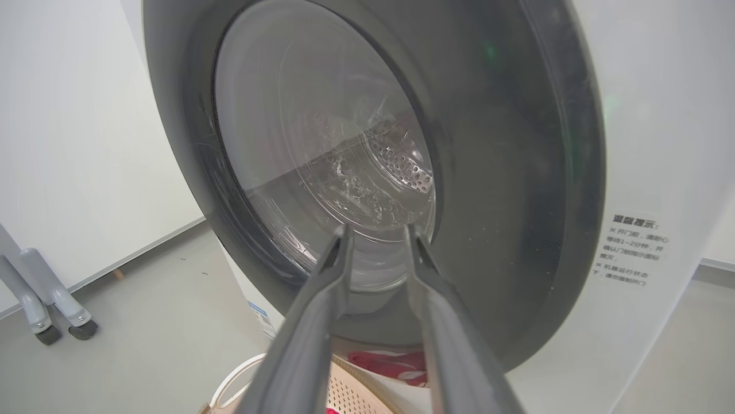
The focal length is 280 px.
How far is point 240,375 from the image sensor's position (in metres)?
0.437

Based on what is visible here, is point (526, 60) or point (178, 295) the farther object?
point (178, 295)

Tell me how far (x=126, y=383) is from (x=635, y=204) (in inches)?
33.46

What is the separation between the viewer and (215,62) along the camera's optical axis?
0.916 feet

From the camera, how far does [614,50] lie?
4.59 inches

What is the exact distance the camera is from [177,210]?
103.1 cm

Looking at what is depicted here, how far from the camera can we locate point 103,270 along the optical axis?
91.0 cm

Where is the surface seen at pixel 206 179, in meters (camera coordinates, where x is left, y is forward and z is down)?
(0.212, 0.375, -0.035)

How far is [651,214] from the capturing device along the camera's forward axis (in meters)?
0.134

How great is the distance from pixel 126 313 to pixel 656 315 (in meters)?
1.020

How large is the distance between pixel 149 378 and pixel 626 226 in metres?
0.810

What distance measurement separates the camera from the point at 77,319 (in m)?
0.733

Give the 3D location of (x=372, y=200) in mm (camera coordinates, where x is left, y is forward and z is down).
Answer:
(-7, 279, -5)

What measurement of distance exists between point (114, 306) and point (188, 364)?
1.198ft

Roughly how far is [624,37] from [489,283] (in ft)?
0.430

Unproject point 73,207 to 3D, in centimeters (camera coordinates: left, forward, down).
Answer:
(86.4, 80.5, 0.6)

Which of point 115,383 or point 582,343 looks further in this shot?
point 115,383

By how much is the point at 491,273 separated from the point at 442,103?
0.097 meters

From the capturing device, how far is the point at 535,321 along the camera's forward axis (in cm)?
15.9

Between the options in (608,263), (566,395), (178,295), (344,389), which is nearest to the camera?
(608,263)

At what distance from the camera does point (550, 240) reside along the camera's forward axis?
13.4 centimetres

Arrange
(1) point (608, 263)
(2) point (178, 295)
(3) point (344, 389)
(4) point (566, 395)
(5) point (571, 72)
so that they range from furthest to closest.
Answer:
(2) point (178, 295), (3) point (344, 389), (4) point (566, 395), (1) point (608, 263), (5) point (571, 72)

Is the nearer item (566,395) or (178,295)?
(566,395)
